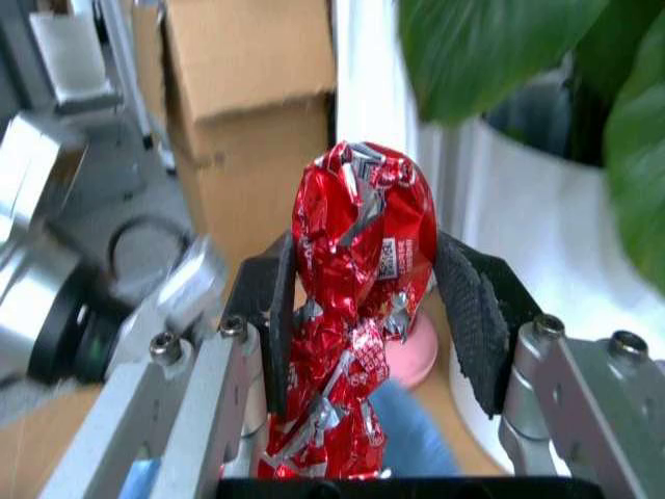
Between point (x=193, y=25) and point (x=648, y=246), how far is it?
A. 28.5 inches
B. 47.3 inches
A

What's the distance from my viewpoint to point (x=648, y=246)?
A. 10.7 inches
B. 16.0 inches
A

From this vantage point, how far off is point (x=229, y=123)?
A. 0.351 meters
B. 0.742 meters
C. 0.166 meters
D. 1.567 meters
B

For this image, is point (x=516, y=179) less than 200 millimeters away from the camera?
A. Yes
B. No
B

